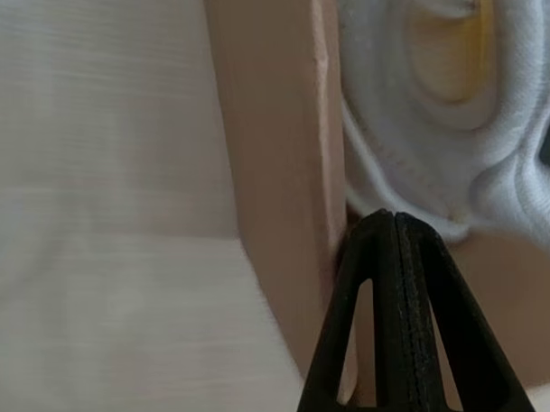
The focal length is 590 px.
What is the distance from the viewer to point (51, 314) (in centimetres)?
24.2

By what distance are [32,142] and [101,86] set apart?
0.031 meters

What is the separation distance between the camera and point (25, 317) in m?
0.239

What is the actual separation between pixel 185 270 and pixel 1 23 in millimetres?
110

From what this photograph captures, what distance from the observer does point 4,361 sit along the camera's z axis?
9.55 inches

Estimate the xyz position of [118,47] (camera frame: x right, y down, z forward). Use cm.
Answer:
(-5.2, -5.4, 21.3)

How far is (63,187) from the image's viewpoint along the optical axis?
0.226m

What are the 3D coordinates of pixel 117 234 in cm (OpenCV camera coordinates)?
(-6.1, 1.2, 23.8)

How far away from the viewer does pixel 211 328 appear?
0.267 m

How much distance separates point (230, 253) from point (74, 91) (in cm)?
8.8

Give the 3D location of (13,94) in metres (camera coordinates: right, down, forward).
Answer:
(-0.086, -0.037, 0.210)

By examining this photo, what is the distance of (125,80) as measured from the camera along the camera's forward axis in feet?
0.715

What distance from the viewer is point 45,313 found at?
0.241 m

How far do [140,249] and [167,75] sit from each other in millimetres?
70

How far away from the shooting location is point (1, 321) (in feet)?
0.775

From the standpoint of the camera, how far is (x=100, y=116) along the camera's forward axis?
0.220 metres

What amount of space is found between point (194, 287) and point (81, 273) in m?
0.045

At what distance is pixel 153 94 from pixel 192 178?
0.116 ft
